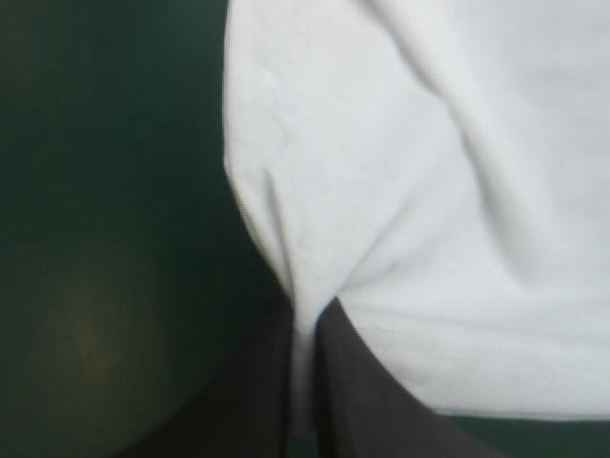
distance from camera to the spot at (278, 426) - 70 mm.
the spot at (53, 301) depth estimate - 203 mm.
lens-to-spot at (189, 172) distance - 202 mm.
